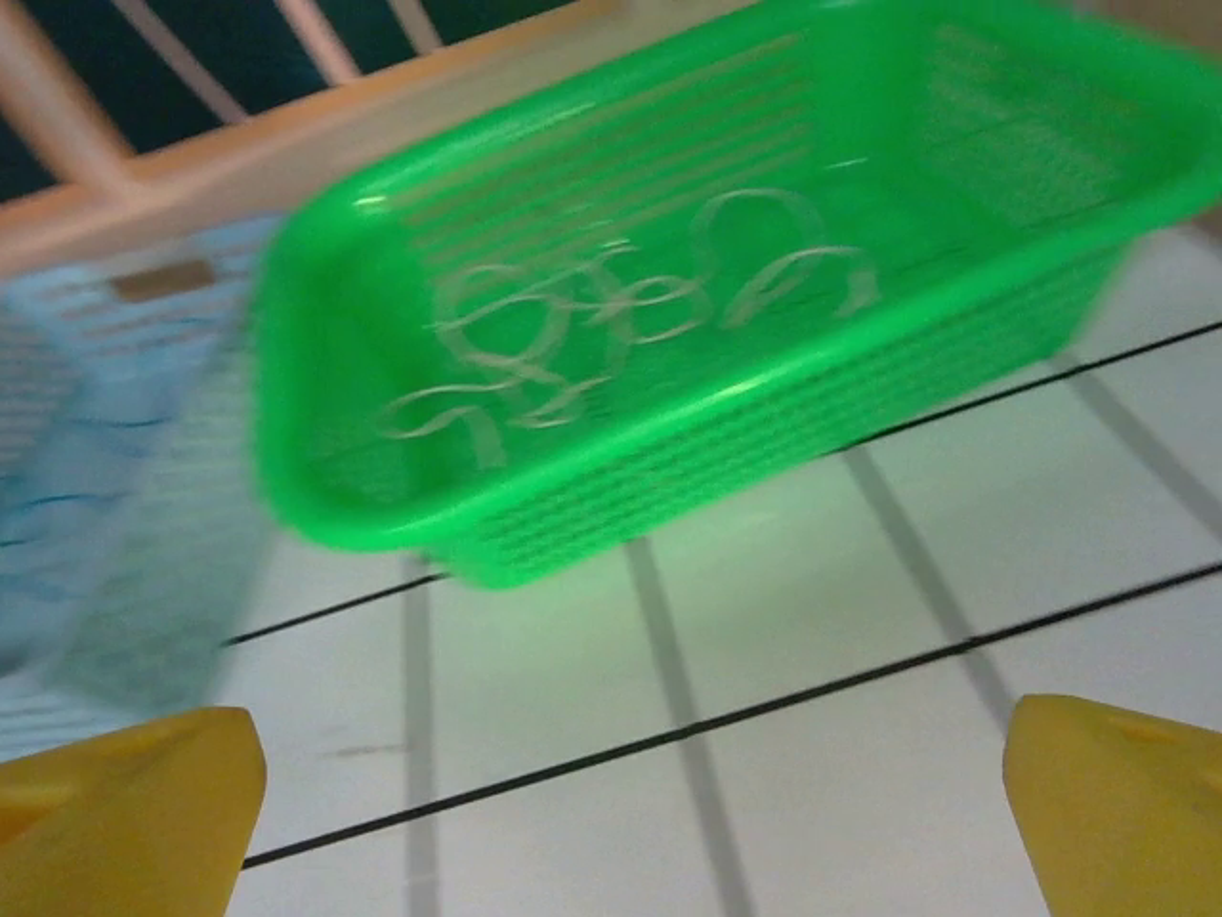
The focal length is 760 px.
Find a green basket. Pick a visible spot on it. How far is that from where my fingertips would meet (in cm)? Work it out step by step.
Where the fingertips would meet: at (627, 744), depth ≈ 9.3 cm
Green basket: at (663, 281), depth ≈ 42.2 cm
Ahead = object depth − fingertip depth = 42.2 − 9.3 = 32.9 cm
Right of the fingertips ≈ 2.8 cm
Down from the fingertips ≈ -13.8 cm
Straight-line distance = √(ahead² + right² + down²) = √(32.9² + 2.8² + (-13.8)²) = 35.8 cm
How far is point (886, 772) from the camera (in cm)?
23.7
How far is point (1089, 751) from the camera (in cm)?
7.7
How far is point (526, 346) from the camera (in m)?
0.412
